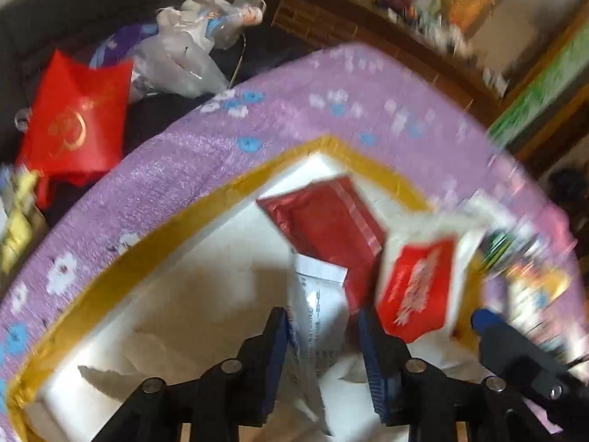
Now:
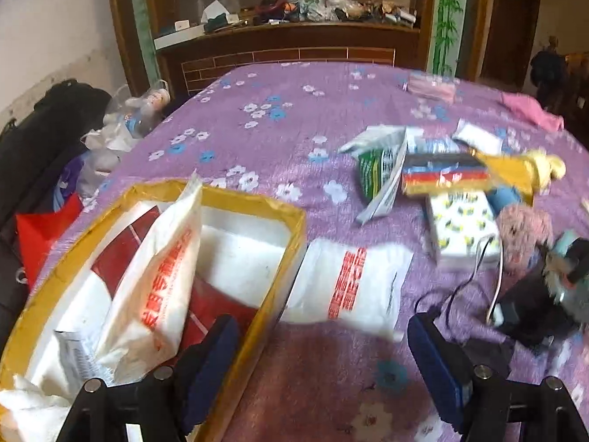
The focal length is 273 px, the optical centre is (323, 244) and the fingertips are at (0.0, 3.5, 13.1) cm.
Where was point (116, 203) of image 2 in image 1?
[302, 143]
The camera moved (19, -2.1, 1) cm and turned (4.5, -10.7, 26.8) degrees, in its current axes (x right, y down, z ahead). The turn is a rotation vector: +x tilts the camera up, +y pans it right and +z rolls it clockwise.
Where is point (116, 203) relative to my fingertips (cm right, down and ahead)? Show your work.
Match in image 1: (302, 143)
Lens distortion: too large to triangulate
Estimated depth ≈ 20.0 cm
Right of the camera ≈ -19.4 cm
Down from the camera ≈ -3.9 cm
From the fingertips = (right, down, depth) − fingertips = (-19.4, -3.9, 20.0) − (0.0, 3.5, 13.1) = (-19.4, -7.4, 6.9) cm
Would the fingertips close on that exact spot? no
